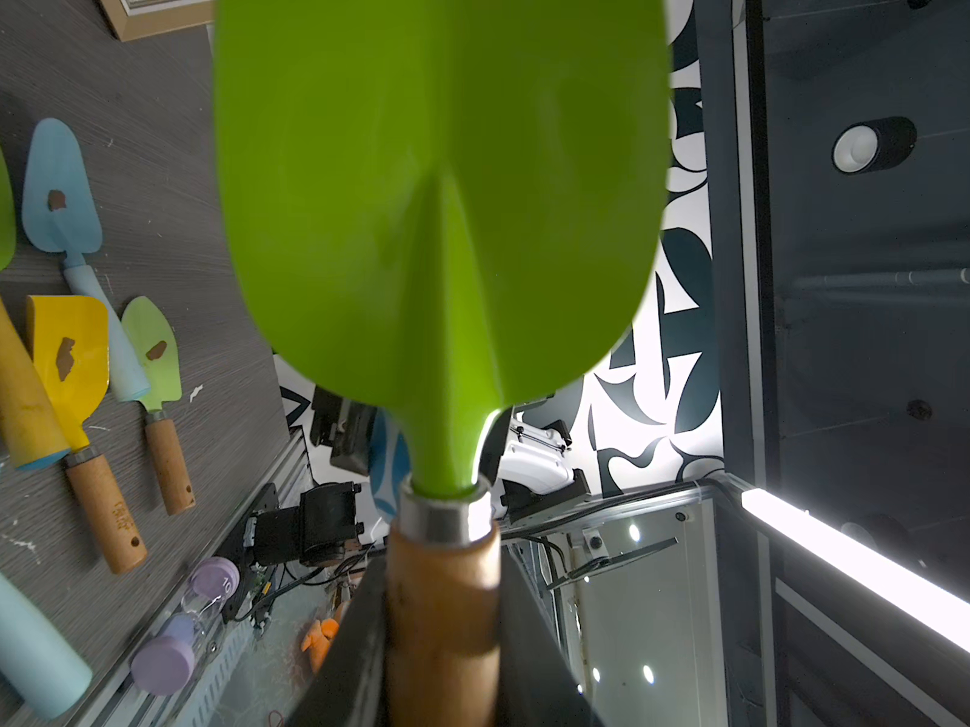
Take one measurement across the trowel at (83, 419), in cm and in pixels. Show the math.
Actual size: about 18.1 cm
Edge pixels: (63, 295), (107, 564)
Apparent size = sqrt((107 - 63)^2 + (564 - 295)^2) = 273 px
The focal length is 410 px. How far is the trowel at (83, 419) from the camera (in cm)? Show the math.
Distance from the camera = focal length * actual size / apparent size = 410 * 18.1 / 273 = 27.2 cm
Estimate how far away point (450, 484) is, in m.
0.07
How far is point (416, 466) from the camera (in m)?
0.07
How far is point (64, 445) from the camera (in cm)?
24.2
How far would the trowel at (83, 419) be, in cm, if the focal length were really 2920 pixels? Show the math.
Distance from the camera = focal length * actual size / apparent size = 2920 * 18.1 / 273 = 193.6 cm
